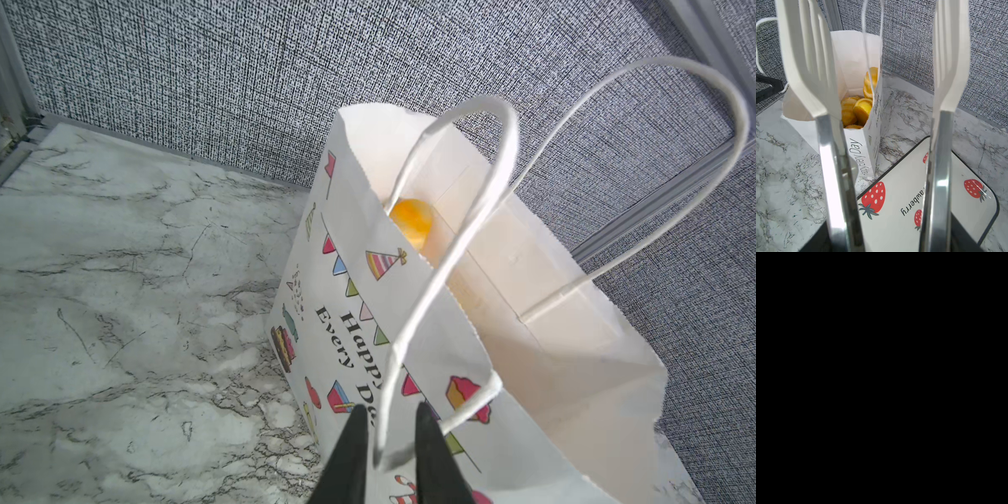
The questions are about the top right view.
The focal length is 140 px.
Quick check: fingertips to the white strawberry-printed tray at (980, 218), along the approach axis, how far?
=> 16.2 cm
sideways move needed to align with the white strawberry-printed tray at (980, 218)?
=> 23.8 cm to the right
